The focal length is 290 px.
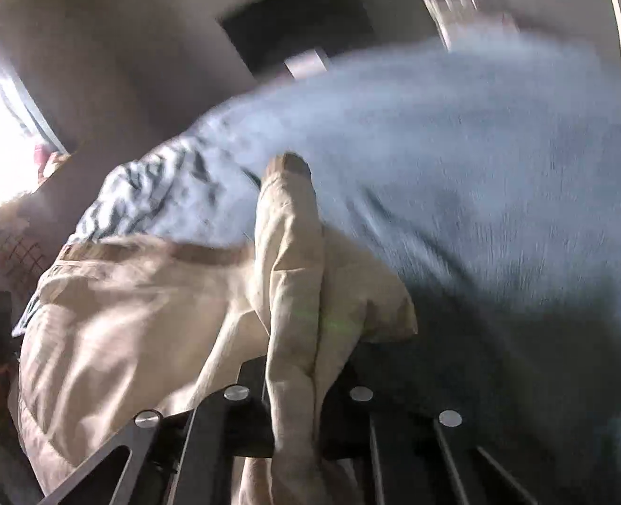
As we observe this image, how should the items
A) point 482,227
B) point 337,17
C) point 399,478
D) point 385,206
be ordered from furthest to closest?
point 337,17, point 385,206, point 482,227, point 399,478

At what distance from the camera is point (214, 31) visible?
1.267 meters

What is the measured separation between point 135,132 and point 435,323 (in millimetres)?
2206

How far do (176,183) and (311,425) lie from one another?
0.600m

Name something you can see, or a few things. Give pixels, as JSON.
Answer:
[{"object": "blanket", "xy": [488, 171]}, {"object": "trousers", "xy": [134, 326]}]

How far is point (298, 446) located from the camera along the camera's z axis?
6.5cm

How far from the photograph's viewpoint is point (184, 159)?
0.621 meters

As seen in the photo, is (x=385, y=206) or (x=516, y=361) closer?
(x=516, y=361)

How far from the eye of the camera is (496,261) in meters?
0.174

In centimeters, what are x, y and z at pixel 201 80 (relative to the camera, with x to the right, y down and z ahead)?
(-68.8, -112.0, 154.0)

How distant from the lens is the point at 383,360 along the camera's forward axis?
172mm

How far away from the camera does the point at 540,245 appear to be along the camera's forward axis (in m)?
0.157

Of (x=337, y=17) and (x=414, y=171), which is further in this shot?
(x=337, y=17)

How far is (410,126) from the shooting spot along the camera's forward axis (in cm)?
29.7

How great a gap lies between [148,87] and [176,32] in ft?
1.704

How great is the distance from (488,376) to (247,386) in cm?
13.8

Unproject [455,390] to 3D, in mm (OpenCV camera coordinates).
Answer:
(85, 79, 139)

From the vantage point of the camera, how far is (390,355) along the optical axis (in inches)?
6.77
